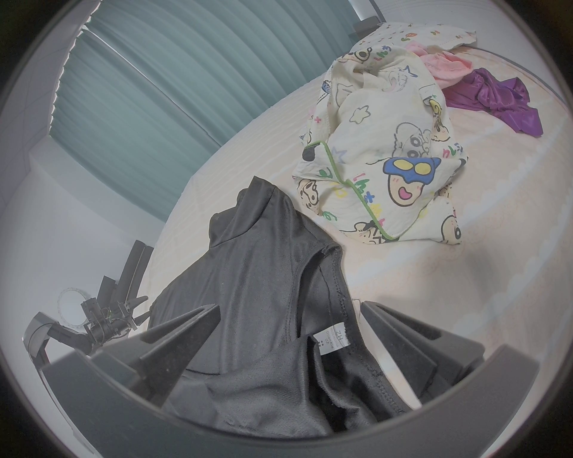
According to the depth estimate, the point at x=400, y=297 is ten centimetres from the camera.
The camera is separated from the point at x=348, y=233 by fourteen centimetres.
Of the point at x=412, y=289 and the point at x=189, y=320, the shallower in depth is the point at x=189, y=320.
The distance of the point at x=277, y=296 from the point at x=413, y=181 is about sixteen centimetres.
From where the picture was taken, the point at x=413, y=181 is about nine centimetres away.
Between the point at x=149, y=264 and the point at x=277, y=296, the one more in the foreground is the point at x=277, y=296.
